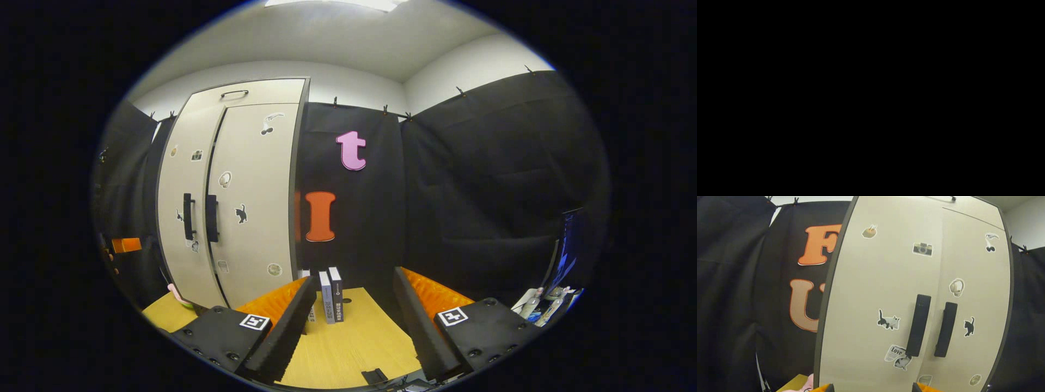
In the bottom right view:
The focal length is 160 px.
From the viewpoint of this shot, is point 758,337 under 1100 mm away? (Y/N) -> Y.
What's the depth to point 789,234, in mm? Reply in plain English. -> The camera sees point 789,234 at a depth of 907 mm.
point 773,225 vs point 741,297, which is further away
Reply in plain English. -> Between point 773,225 and point 741,297, the object deeper in the scene is point 773,225.
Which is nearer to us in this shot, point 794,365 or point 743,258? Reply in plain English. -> Comparing point 794,365 and point 743,258, the smaller distance from the camera belongs to point 743,258.
